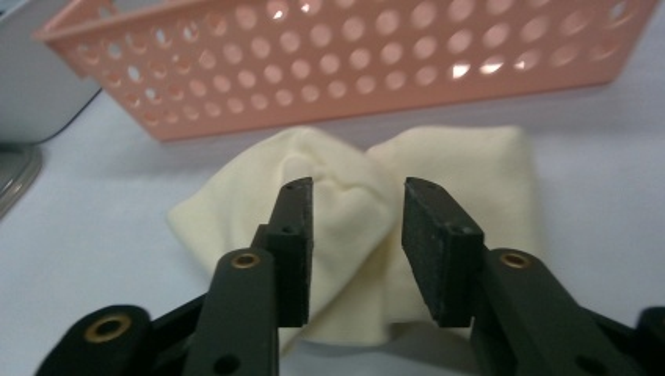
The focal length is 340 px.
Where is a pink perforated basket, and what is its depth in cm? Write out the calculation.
Position in the image: (214, 66)
Opposite edges: (74, 69), (620, 69)
Size in the image = 620 − 74 = 546 px
Physical size ≈ 27.2 cm
Distance = focal length × physical size / size in the image = 340 × 27.2 / 546 = 16.9 cm
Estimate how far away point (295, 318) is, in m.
0.074
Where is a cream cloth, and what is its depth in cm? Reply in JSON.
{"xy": [474, 160], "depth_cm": 10.8}
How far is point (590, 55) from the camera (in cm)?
15.0
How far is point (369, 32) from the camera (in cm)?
14.9
